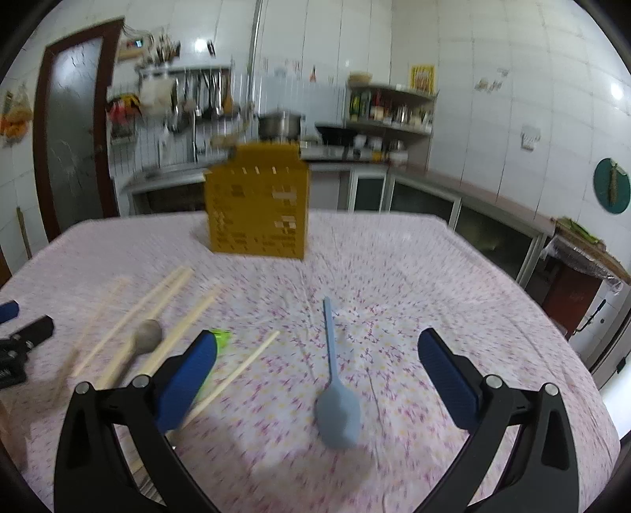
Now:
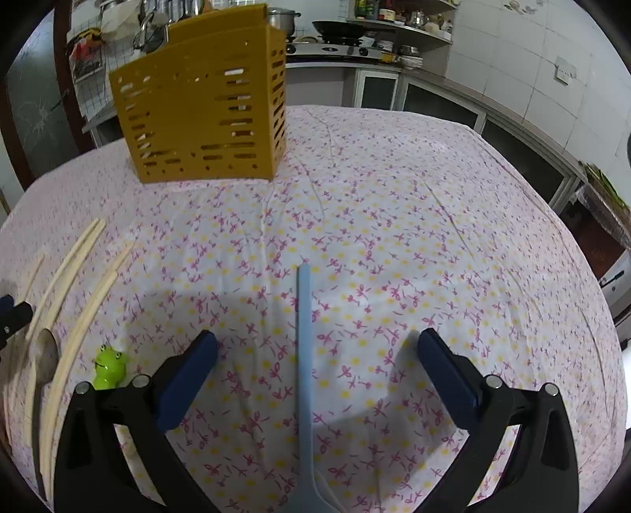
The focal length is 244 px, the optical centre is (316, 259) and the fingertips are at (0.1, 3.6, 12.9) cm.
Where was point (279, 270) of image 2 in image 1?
[314, 300]
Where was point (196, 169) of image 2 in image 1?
[255, 249]
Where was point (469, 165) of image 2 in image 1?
[425, 247]
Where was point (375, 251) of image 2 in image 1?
[361, 293]
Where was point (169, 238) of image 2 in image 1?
[247, 284]
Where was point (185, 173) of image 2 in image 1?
[248, 250]
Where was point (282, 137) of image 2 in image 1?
[307, 236]
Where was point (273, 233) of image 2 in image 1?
[308, 285]
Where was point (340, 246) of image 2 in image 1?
[343, 291]
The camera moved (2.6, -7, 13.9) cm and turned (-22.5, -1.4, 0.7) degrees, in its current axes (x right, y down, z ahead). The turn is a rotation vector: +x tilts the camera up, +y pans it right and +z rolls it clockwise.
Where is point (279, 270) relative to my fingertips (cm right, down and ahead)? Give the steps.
Match in image 1: (314, 300)
Lens distortion: small
With the camera's turn undone = (314, 300) rotated by (22.5, 1.4, -0.7) degrees = (320, 203)
Disparity in y = 203 − 270 = -67 px
Pixels from centre = 203 − 259 = -56 px
Depth = (focal length × move down − pixels from centre × move ahead) ÷ disparity = (244 × (-7) − (-56) × 13.9) ÷ (-67) = (-1708 − (-778.4)) ÷ (-67) = -929.6 ÷ (-67) = 13.9 cm
Right of the camera = (x − centre x) × depth ÷ focal length = (279 − 316) × 13.9 ÷ 244 = -2.1 cm
Down from the camera = (y − centre y) × depth ÷ focal length = (270 − 259) × 13.9 ÷ 244 = 0.6 cm
Offset = (right, down, depth) − fingertips = (-2.1, 0.6, 13.9) − (0.1, 3.6, 12.9) = (-2.2, -3.0, 1.0) cm
Is that point where the fingertips would close? no
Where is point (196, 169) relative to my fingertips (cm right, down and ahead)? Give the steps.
Match in image 1: (255, 249)
Lens distortion: too large to triangulate
Depth ≈ 19.1 cm
Right of the camera ≈ -10.9 cm
Down from the camera ≈ -8.2 cm
Offset = (right, down, depth) − fingertips = (-10.9, -8.2, 19.1) − (0.1, 3.6, 12.9) = (-11.0, -11.8, 6.2) cm
Is that point where the fingertips would close? no
